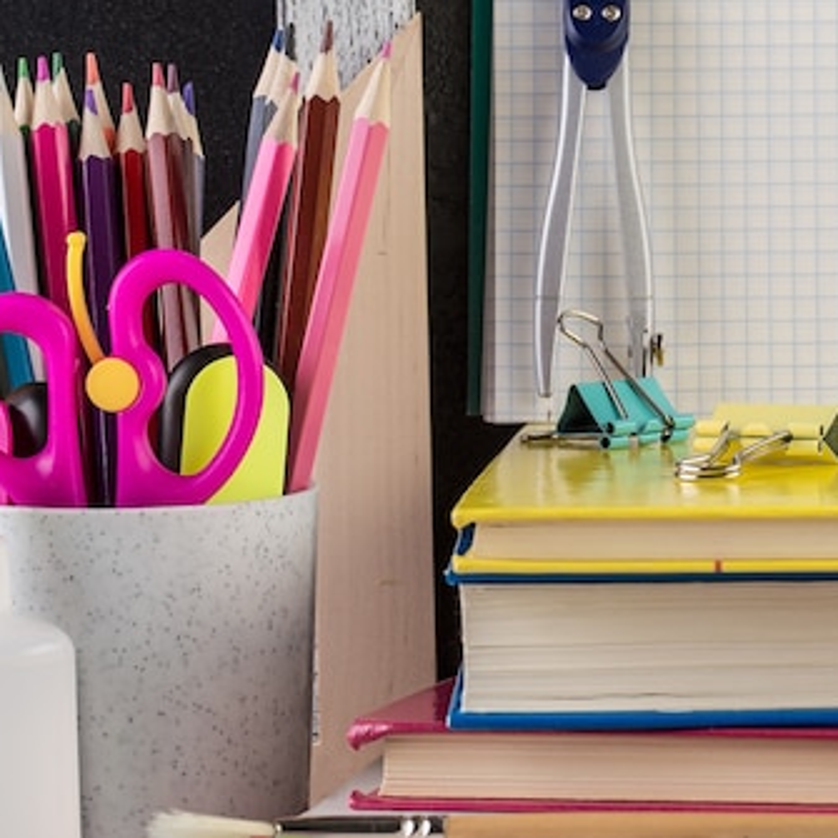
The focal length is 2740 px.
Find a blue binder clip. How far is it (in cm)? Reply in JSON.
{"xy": [611, 401], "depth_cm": 84.9}
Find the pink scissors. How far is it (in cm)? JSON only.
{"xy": [106, 391], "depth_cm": 69.7}
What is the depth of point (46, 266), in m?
0.750
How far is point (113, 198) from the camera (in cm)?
74.8
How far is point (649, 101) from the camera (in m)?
0.930
